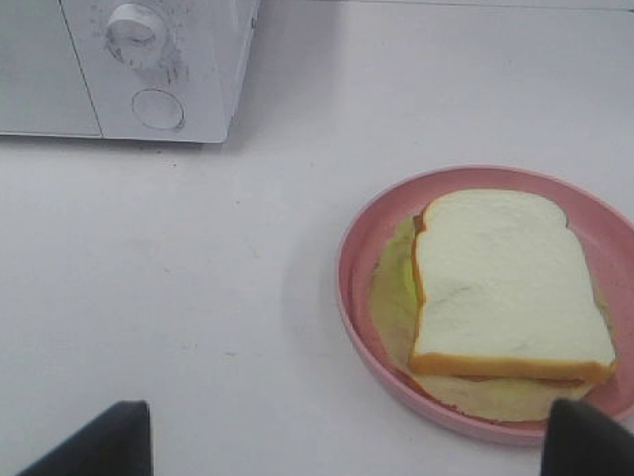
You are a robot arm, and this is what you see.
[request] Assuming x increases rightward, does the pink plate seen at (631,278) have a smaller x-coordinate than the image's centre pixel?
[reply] no
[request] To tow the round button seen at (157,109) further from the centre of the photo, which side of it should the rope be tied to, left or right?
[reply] left
